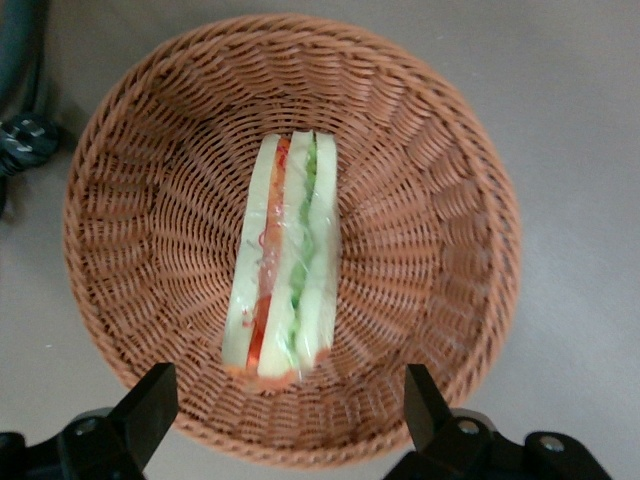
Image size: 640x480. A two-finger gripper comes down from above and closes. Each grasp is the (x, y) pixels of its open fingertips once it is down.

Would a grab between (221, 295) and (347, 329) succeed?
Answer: Yes

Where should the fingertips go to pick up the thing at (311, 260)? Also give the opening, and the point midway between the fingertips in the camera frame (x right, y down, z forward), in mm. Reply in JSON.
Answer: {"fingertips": [[208, 302], [355, 290]], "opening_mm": 83, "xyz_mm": [-24, 28, 211]}

